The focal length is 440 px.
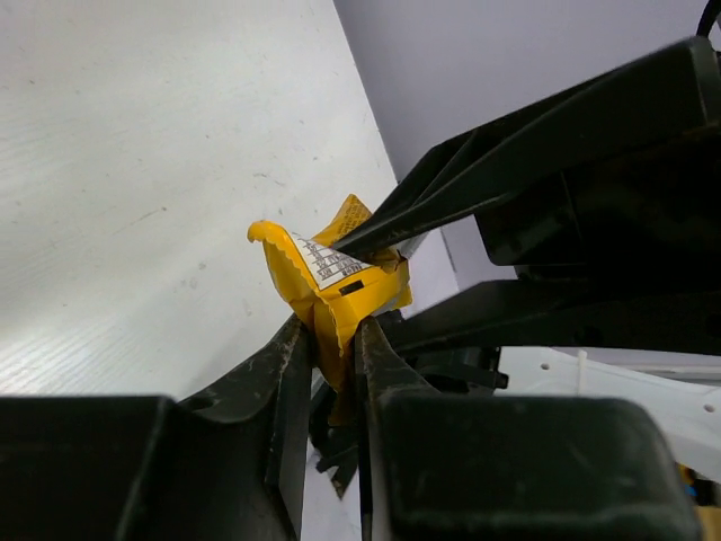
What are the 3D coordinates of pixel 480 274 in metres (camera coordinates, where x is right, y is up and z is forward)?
(0.200, 0.000, 0.689)

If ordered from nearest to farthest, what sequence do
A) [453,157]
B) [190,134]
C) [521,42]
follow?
[453,157]
[190,134]
[521,42]

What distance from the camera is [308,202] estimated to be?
1.415 ft

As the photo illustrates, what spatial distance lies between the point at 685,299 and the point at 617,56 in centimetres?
45.8

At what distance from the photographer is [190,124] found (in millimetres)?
327

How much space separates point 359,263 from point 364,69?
1.672 feet

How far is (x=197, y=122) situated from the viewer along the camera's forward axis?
1.091ft

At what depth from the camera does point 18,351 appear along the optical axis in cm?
22.5

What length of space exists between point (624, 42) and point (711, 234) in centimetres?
44.6

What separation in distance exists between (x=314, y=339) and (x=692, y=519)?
0.303ft

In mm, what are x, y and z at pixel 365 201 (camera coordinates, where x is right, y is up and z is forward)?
(16, 86, 518)

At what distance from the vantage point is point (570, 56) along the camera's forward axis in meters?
0.484

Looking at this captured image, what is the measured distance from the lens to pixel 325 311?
126 millimetres

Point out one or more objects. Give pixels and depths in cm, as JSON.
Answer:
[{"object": "yellow packet", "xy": [332, 276], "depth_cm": 13.2}]

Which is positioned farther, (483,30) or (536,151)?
(483,30)

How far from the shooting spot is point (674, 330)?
0.427 feet

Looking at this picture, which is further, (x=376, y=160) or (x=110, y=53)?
(x=376, y=160)

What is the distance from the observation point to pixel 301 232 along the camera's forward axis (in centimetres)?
41.9
